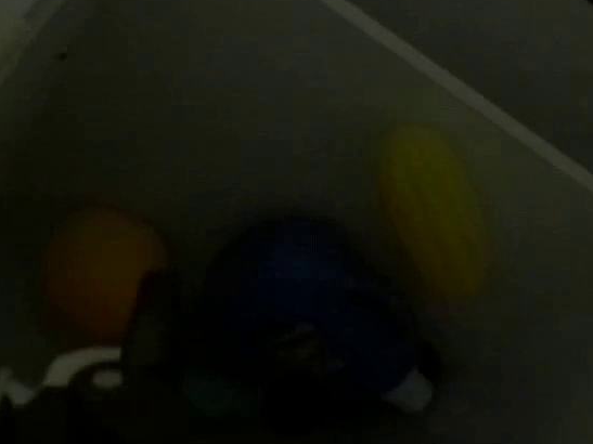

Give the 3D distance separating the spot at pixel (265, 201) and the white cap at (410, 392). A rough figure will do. about 0.12m
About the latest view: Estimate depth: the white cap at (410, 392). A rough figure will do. about 0.39m
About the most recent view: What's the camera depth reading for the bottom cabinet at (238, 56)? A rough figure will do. about 0.31m
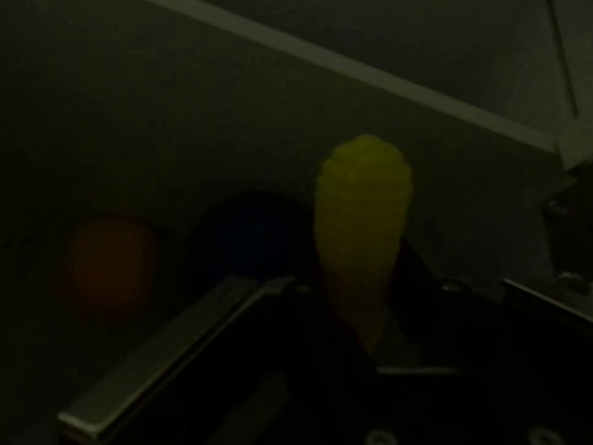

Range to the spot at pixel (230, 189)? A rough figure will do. about 0.24m
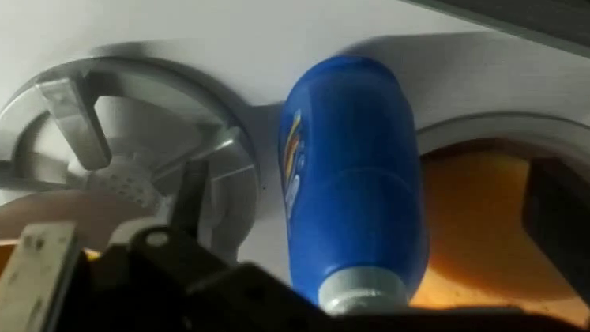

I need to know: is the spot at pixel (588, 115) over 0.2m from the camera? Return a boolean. true
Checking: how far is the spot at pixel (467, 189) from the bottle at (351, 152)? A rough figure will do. about 0.10m
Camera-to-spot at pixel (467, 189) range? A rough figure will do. about 0.27m
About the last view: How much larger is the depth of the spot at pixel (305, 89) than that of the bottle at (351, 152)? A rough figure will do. about 0.03m
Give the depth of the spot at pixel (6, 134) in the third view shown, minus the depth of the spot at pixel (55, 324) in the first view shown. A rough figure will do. -0.14m
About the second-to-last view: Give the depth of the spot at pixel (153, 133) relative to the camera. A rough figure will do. about 0.21m
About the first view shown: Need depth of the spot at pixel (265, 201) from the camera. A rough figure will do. about 0.36m
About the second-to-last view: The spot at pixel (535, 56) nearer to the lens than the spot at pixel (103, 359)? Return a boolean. true
